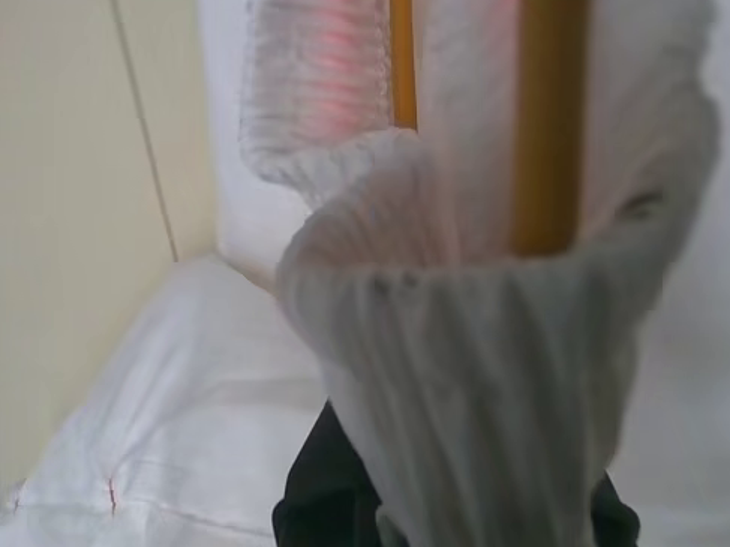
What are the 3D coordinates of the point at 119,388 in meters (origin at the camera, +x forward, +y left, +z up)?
(0.225, 0.094, -0.044)

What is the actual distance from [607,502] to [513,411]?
19 mm

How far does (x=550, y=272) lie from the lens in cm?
6.9

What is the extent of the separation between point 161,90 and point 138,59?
0.02m

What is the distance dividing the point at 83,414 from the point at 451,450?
218 mm

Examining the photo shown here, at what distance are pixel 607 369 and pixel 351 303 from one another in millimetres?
33

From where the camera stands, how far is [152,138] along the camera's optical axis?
0.826 feet

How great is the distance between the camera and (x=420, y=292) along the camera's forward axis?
66mm

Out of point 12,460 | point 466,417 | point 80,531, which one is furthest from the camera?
point 12,460

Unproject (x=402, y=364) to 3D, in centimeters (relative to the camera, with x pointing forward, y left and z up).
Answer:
(6.6, -0.4, -1.0)

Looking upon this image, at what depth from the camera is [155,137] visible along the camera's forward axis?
25.1 centimetres

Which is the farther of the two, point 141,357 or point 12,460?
point 12,460

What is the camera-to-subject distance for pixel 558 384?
2.61 inches

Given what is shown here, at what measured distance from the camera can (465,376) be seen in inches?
2.53

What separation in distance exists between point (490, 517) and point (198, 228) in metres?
0.20

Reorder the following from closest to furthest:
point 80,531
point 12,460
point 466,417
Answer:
point 466,417
point 80,531
point 12,460

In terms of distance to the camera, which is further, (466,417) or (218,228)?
(218,228)

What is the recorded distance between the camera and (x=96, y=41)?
0.864ft

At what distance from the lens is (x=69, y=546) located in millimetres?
230

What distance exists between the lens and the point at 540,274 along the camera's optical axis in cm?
6.8

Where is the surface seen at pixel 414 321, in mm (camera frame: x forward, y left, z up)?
(65, -5, -5)

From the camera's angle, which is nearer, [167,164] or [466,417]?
[466,417]
